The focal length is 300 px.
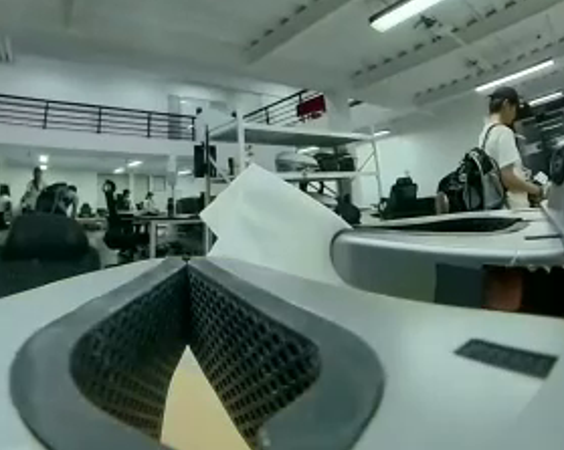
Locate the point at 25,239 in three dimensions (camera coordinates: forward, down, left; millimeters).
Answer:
(872, 121, 878)

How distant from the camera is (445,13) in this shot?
101.23 inches

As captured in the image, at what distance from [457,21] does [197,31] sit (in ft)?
9.145

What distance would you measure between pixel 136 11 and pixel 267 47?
1.333 meters

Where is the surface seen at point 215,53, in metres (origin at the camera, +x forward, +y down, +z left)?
(2.641, -1.670, 0.591)

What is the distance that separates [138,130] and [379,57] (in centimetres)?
416.6

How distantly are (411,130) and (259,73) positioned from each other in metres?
4.058

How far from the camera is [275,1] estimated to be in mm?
2078

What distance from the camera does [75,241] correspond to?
41.56 inches

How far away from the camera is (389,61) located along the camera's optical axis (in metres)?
3.712

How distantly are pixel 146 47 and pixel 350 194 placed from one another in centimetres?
285.1

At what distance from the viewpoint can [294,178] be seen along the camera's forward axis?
2.748 metres

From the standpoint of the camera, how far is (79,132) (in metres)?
4.402

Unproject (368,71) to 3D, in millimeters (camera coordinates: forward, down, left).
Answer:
(3912, -1965, -1284)

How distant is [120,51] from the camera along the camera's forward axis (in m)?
2.120

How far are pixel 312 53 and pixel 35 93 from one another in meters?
4.713

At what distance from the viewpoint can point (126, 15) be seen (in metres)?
1.876

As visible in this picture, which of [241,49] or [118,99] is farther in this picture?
[118,99]

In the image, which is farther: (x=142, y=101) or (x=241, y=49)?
(x=142, y=101)

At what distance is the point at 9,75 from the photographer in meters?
3.468

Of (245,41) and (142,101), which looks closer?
(245,41)
